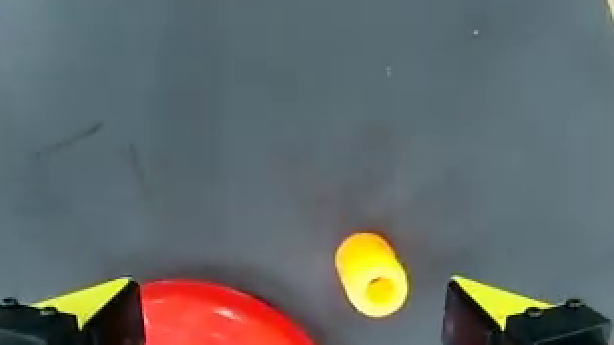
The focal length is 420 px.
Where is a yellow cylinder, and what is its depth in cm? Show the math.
Position in the image: (373, 276)
Edges: (343, 288), (398, 260)
Span in pixels = √((398 − 343)² + (288 − 260)²) = 62 px
True span ≈ 2.9 cm
Distance = focal length × true span / span in pixels = 420 × 2.9 / 62 = 19.6 cm
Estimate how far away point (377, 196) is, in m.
0.228
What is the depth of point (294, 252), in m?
0.229
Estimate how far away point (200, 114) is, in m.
0.228
